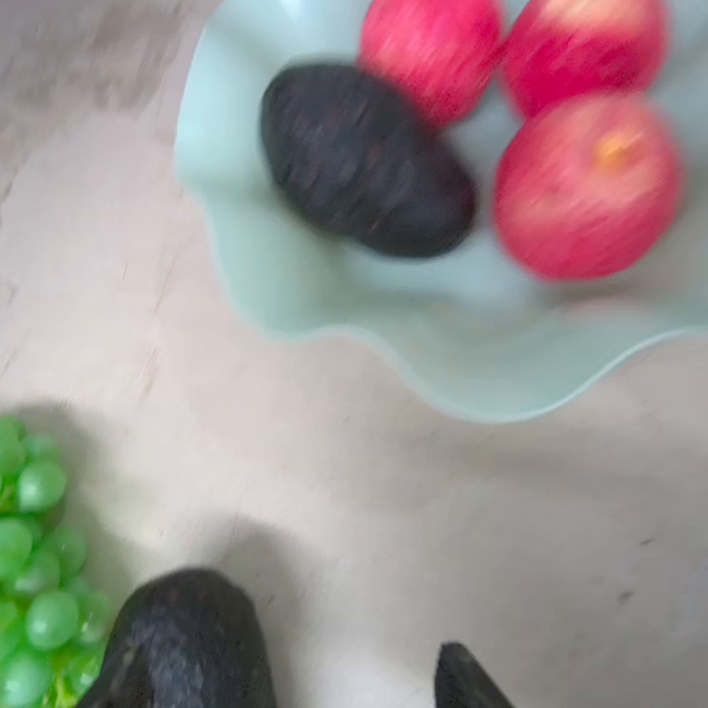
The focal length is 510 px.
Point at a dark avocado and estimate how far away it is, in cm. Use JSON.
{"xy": [369, 173], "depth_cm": 17.7}
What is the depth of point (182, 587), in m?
0.166
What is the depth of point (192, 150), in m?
0.201
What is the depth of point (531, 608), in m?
0.172
